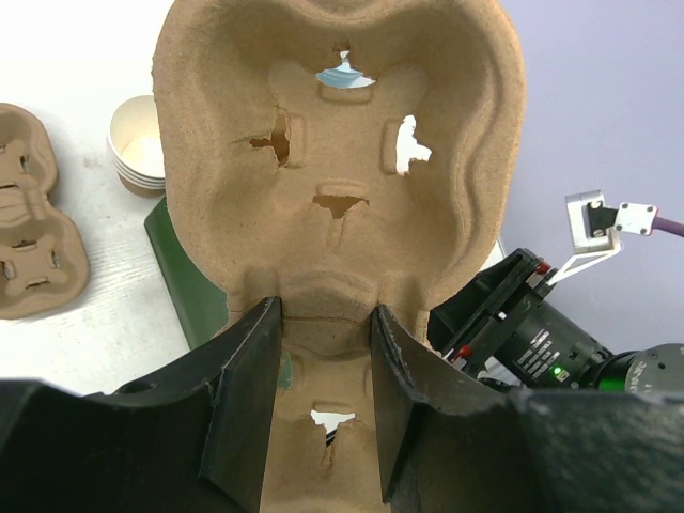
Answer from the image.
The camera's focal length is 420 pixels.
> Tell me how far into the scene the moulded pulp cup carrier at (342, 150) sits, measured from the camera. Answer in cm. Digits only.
16.2
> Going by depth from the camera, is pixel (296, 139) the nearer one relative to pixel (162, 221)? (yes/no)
yes
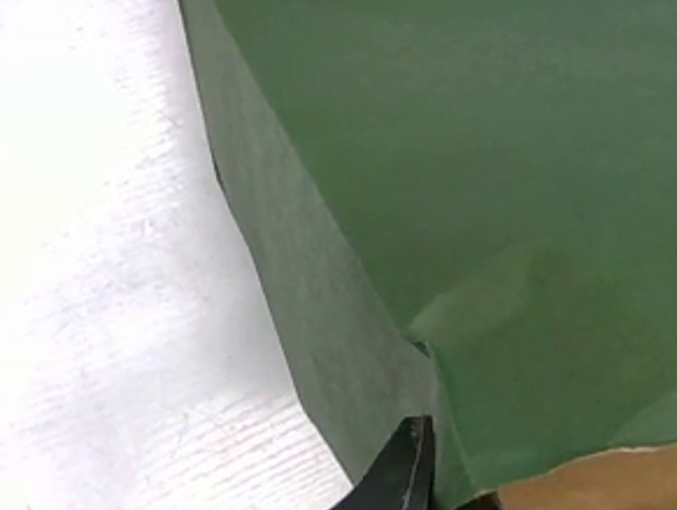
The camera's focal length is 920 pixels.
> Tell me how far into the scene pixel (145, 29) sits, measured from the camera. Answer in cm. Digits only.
36.8
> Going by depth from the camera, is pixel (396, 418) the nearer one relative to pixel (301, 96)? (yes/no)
yes
